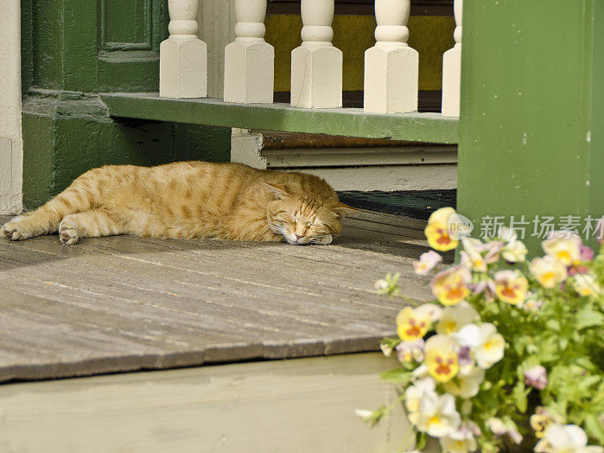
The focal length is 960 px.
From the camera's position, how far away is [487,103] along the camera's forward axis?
285 cm

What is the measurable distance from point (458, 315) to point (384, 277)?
971mm

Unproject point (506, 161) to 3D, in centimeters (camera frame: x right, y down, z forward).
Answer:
(60, -19, 282)

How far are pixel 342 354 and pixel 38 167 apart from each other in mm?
2635

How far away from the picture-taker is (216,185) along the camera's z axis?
4317mm

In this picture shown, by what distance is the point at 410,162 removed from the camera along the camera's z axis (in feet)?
18.9

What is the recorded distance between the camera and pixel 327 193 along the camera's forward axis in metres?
4.34

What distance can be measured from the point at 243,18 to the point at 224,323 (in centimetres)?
195

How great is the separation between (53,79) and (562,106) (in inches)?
107

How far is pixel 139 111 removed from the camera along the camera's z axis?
176 inches

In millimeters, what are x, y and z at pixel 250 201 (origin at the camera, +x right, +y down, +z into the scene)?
(-227, -108, 4229)

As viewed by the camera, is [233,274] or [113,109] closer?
[233,274]

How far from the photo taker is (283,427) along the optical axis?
7.62ft

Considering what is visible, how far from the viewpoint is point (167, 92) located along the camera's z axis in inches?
178

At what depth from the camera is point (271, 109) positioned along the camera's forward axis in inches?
151

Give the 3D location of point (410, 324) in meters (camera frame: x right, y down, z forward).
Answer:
(0.26, 0.23, 2.28)

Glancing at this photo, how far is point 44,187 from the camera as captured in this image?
4552 mm

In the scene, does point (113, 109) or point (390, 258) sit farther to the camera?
point (113, 109)

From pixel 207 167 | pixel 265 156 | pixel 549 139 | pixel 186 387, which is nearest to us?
pixel 186 387

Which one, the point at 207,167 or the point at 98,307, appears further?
the point at 207,167

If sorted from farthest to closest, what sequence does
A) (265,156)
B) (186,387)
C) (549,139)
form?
1. (265,156)
2. (549,139)
3. (186,387)

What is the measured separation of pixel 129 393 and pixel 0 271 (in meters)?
1.24

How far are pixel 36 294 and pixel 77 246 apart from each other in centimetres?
96
